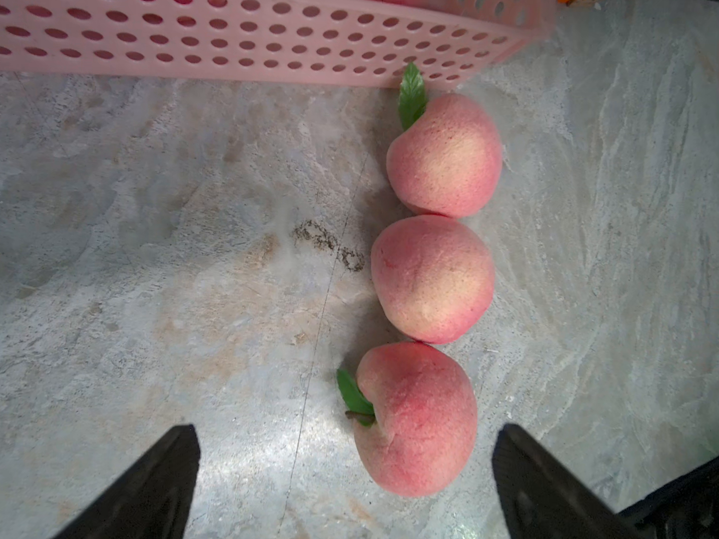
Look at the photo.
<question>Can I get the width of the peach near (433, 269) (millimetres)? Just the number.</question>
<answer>74</answer>
